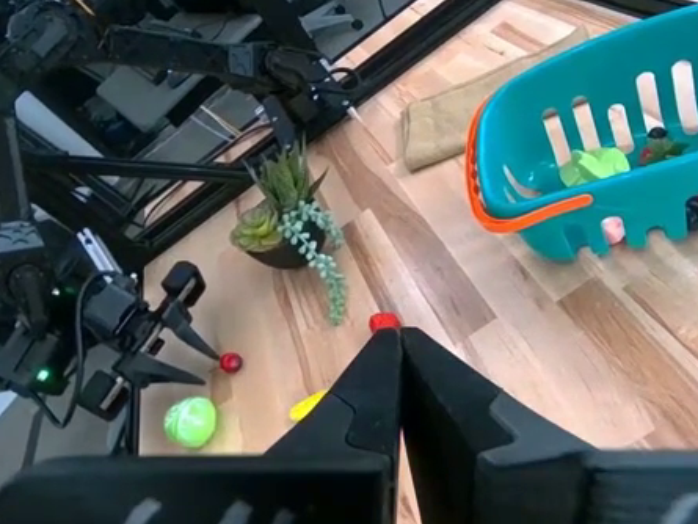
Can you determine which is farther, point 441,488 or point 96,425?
point 96,425

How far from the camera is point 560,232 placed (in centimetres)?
37.4

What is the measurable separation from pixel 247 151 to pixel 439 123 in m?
0.359

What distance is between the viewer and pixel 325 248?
23.46 inches

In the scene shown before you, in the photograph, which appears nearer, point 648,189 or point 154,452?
point 648,189

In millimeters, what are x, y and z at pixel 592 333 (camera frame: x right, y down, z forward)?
(180, 53, 374)

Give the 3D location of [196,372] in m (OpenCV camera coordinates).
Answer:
(-0.174, 0.127, 0.586)

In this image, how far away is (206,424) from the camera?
0.497 m

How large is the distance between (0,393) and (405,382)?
3114mm

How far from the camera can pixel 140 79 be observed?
1271 mm

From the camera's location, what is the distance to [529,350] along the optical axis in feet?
1.285

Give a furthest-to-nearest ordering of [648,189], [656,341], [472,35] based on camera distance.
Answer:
[472,35] → [656,341] → [648,189]

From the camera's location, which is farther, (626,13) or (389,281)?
(626,13)

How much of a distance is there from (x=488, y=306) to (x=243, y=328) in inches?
11.39

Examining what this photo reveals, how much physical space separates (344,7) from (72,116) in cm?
192.7

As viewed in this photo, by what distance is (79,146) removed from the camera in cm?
330.5

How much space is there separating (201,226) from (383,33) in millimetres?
431

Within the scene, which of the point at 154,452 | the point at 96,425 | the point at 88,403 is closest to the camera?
the point at 88,403

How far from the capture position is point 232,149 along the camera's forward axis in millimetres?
883

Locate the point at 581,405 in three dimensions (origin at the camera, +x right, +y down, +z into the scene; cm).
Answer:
(16.0, 9.9, 34.8)

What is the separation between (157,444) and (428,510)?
1.780 feet

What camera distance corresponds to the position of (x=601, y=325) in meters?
0.373

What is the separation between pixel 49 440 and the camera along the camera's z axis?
6.884ft
